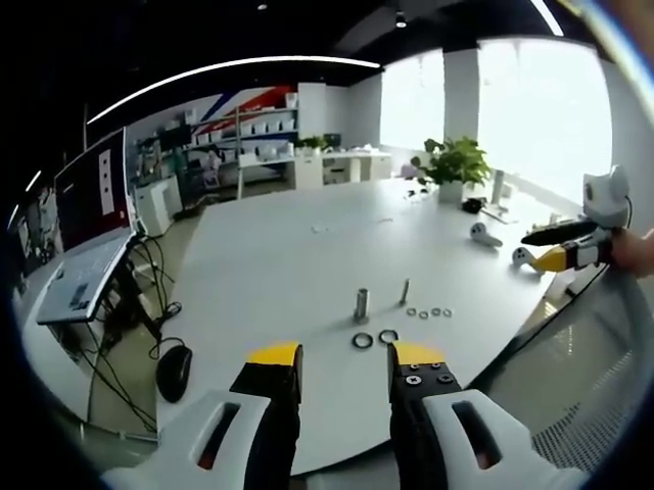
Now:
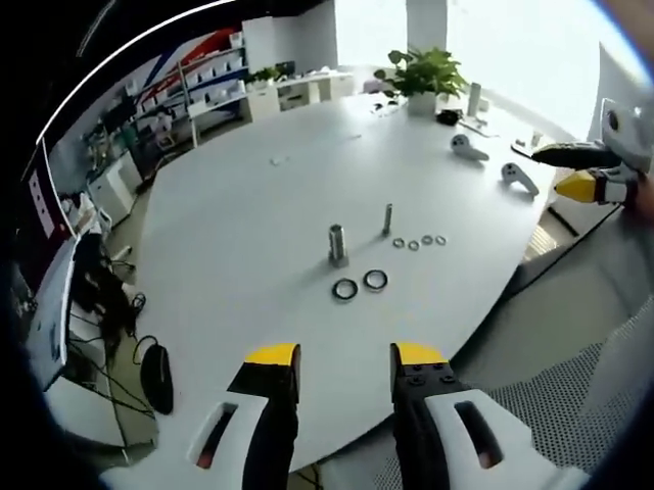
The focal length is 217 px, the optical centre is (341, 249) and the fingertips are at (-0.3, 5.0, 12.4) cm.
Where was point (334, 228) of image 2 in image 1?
[362, 290]
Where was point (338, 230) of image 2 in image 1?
[365, 292]
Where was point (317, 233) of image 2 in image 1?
[345, 294]
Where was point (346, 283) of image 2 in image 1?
[364, 336]
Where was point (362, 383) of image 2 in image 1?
[364, 415]
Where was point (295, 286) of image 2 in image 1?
[320, 332]
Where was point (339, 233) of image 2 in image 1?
[365, 295]
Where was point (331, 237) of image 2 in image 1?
[359, 297]
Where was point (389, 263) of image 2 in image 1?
[402, 327]
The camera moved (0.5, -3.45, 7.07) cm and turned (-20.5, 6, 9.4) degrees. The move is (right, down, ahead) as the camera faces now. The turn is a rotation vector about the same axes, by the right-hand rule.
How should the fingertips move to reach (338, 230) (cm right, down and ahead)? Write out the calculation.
Same point in image 1: (365, 292)
Lens distortion: too large to triangulate
Estimated depth ≈ 27.9 cm
Right of the camera = (x - centre x) × depth / focal length = (338 - 341) × 27.9 / 217 = -0.4 cm
Down from the camera = (y - centre y) × depth / focal length = (230 - 249) × 27.9 / 217 = -2.4 cm
Offset = (right, down, depth) - fingertips = (-0.4, -2.4, 27.9) - (-0.3, 5.0, 12.4) = (-0.1, -7.4, 15.5) cm
Would closing now pinch that exact spot? no
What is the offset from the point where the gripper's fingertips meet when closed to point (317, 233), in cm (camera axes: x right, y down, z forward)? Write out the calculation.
Same point in image 1: (345, 294)
Lens distortion: too large to triangulate
Estimated depth ≈ 36.1 cm
Right of the camera = (x - centre x) × depth / focal length = (317 - 341) × 36.1 / 217 = -4.0 cm
Down from the camera = (y - centre y) × depth / focal length = (233 - 249) × 36.1 / 217 = -2.7 cm
Offset = (right, down, depth) - fingertips = (-4.0, -2.7, 36.1) - (-0.3, 5.0, 12.4) = (-3.7, -7.7, 23.7) cm
Would closing now pinch that exact spot? no
